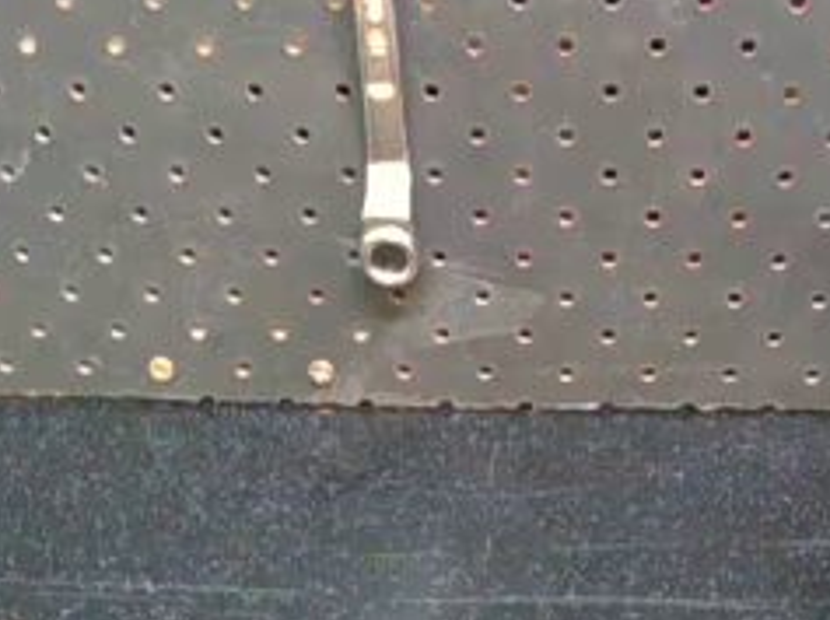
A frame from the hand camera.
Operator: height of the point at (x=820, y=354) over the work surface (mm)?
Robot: 21 millimeters
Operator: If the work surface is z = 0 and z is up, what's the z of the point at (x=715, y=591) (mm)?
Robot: 0 millimeters
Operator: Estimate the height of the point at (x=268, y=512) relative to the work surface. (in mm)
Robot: 0 millimeters
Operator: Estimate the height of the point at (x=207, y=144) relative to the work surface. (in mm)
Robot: 87 millimeters
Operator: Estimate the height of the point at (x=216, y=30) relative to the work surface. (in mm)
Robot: 121 millimeters
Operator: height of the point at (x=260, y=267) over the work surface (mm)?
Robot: 48 millimeters
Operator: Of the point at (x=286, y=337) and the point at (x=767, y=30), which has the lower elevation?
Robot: The point at (x=286, y=337)
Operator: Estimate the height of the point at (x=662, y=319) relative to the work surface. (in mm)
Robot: 32 millimeters
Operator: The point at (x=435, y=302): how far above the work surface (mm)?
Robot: 37 millimeters
